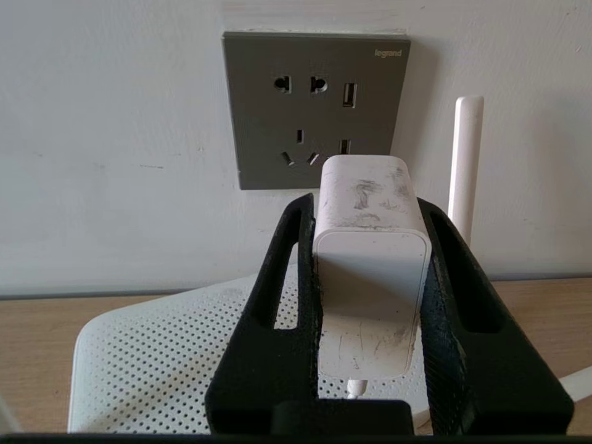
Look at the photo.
What's the z-distance of the router at (150, 364) from the camera in mm? No need to be exact. Digits only.
=> 255
